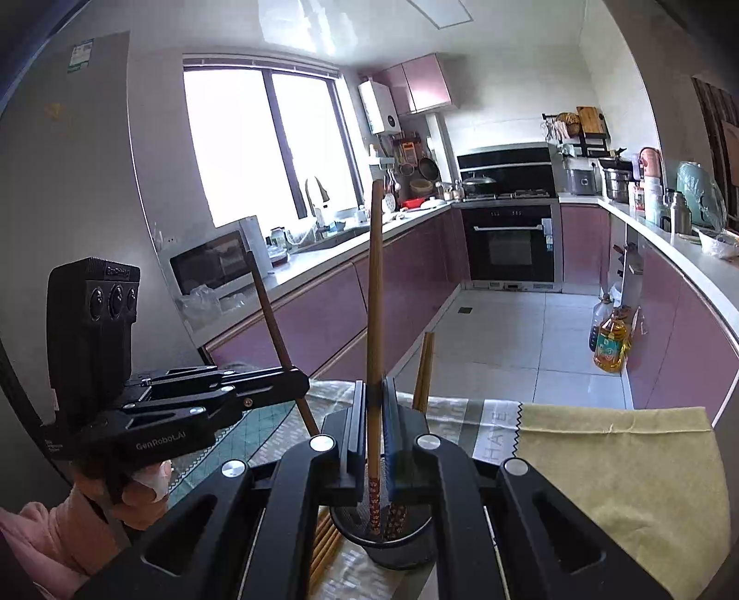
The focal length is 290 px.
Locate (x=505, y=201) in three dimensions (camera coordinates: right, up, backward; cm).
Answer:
(104.5, 91.8, -188.0)

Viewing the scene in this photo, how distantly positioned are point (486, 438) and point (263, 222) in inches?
65.40

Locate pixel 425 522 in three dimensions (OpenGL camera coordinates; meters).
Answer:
(0.038, -0.141, -0.157)

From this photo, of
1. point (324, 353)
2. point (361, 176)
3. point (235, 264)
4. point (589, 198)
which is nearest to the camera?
point (235, 264)

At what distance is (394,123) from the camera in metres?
2.155

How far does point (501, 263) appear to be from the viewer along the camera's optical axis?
2163mm

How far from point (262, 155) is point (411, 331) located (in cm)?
147.3

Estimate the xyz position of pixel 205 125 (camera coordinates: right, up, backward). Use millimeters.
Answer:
(-924, 1083, -1104)

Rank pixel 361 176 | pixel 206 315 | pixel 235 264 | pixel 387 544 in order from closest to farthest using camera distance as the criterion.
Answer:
pixel 387 544 → pixel 206 315 → pixel 235 264 → pixel 361 176

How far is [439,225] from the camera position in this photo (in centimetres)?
201.2

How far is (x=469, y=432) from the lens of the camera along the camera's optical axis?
12.49 inches

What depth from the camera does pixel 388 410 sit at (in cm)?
9.5

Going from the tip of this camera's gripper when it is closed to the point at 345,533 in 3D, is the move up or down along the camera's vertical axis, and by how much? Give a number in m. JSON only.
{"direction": "down", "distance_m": 0.116}

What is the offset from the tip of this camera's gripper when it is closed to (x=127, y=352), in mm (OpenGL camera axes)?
(-179, 13, -20)

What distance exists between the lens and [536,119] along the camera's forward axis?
5.719 feet

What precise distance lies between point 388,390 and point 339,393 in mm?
347

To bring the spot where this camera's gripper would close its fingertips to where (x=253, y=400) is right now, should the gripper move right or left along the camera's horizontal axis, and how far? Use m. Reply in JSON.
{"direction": "left", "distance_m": 0.064}

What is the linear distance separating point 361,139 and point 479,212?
115.2 cm

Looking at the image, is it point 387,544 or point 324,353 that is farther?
point 324,353

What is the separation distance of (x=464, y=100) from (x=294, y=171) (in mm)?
1800

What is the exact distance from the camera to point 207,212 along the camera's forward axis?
1168 mm

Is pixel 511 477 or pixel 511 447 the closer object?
pixel 511 477

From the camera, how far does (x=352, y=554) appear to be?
0.213 meters

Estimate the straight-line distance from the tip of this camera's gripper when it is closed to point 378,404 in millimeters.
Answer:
18

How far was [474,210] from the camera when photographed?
6.760ft

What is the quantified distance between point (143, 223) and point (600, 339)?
1889 millimetres
